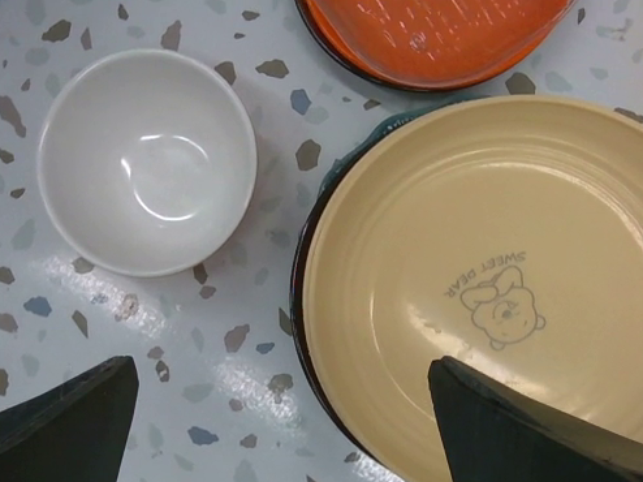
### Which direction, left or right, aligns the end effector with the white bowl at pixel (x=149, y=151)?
left

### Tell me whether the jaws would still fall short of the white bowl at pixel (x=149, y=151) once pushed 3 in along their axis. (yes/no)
yes

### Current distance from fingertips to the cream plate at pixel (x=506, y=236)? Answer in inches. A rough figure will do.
7

